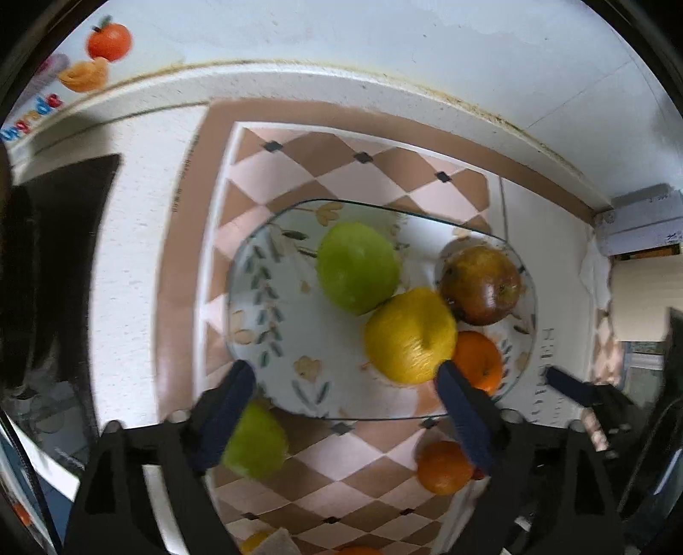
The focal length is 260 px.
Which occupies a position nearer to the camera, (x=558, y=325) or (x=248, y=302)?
(x=248, y=302)

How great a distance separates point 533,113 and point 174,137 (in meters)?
0.372

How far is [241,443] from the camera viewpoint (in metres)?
0.141

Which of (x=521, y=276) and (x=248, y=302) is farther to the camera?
(x=521, y=276)

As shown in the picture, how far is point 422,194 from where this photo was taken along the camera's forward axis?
226mm

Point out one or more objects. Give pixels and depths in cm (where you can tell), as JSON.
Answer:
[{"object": "floral glass plate", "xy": [272, 341]}, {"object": "yellow lemon", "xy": [410, 335], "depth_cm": 14.7}, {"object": "orange", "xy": [479, 361], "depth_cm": 16.5}, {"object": "green fruit", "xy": [251, 444], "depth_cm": 14.4}, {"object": "red apple", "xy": [480, 283], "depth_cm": 16.2}, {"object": "green apple", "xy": [356, 266], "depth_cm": 15.4}]

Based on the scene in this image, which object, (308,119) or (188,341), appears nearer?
(188,341)

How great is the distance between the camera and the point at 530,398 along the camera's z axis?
0.788 feet

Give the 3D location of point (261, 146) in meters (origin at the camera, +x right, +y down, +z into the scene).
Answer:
(-0.073, -0.129, 0.202)

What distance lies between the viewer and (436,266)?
8.43 inches

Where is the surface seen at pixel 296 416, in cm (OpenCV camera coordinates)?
(-3.8, 10.4, 19.5)

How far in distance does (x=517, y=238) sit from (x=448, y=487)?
265 millimetres

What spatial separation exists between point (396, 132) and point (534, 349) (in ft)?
0.939

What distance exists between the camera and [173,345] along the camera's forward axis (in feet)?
0.592

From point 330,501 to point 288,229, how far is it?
25.2cm

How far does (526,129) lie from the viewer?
0.672 ft

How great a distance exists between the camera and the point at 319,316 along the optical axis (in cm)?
19.6

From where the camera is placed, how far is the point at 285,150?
0.206 meters
